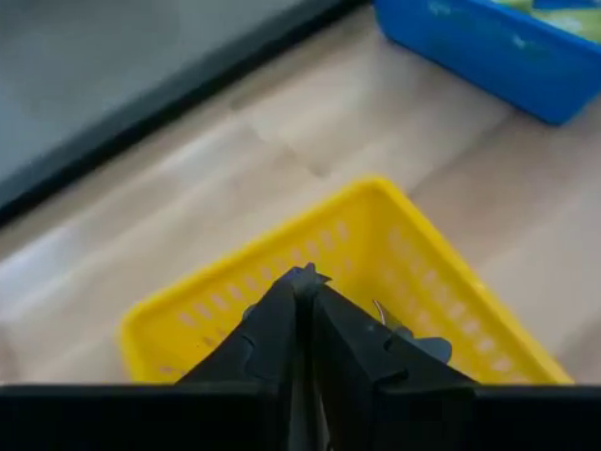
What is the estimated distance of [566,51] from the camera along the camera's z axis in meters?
0.188

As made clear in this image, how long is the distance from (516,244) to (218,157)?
17.4 centimetres

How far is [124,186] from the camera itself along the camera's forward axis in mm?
257

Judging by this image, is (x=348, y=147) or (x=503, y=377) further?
(x=348, y=147)

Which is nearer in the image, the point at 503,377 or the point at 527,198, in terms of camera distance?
the point at 503,377

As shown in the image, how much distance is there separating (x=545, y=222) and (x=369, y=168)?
0.091m

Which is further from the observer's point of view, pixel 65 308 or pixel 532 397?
pixel 65 308

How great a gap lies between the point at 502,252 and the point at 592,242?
0.040 m

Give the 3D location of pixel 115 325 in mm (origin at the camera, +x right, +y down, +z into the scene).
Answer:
(-99, 53, 208)

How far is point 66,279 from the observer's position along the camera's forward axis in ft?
0.740

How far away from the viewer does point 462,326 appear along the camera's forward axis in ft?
0.488

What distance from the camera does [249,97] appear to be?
0.282 metres

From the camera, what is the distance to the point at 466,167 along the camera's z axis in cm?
23.1

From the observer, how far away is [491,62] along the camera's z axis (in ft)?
0.719

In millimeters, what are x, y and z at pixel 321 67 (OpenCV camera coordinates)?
(14, -113, 291)

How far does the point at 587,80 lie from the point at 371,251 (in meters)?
0.124

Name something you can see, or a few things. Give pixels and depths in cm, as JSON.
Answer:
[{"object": "yellow tray", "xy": [362, 271], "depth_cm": 18.4}]

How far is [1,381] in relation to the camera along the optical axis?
19.8 cm
